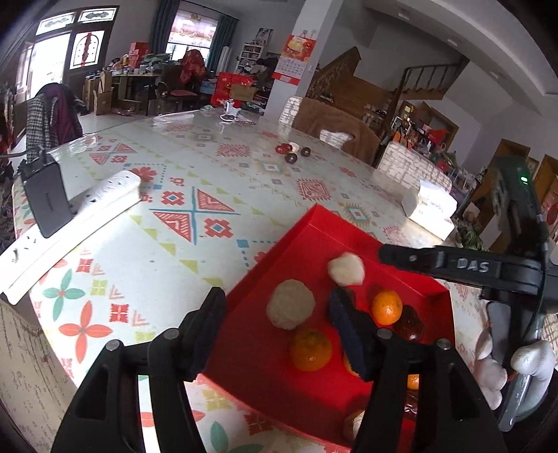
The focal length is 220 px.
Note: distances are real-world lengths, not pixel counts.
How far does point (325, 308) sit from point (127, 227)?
0.736 ft

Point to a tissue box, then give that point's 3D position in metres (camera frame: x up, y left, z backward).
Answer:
(431, 209), at (0.061, -0.364, -0.414)

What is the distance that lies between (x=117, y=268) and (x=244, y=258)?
12.9 centimetres

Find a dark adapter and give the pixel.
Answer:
[47,197]

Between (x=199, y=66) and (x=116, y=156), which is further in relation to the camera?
(x=199, y=66)

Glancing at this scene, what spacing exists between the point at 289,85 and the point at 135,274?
2699 millimetres

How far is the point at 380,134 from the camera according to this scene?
2.436m

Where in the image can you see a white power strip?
[87, 222]

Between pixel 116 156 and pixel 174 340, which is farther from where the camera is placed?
pixel 116 156

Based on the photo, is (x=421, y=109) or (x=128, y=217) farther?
(x=421, y=109)

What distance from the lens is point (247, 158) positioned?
0.404 m

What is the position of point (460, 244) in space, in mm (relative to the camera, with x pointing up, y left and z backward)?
(-26, -506, -435)

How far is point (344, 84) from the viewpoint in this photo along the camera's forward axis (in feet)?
10.942

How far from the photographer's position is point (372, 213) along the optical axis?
1.298ft

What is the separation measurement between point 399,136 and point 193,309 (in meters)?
2.812

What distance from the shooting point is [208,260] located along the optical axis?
0.655 feet

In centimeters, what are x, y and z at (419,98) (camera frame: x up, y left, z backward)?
(294.9, -303.3, -317.1)

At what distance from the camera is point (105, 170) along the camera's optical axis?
247 mm

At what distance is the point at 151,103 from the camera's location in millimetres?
2427

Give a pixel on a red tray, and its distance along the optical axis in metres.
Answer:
[314,223], 0.286 metres

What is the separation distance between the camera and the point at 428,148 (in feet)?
7.778
